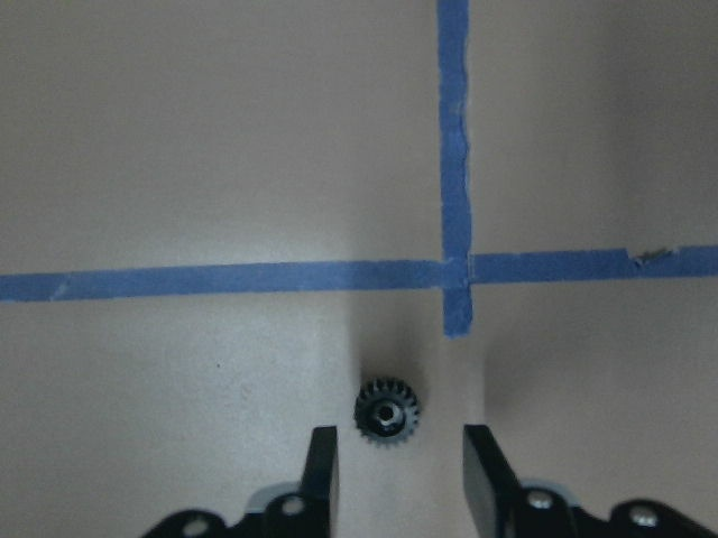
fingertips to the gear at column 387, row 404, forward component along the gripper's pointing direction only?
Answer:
1.6 cm or so.
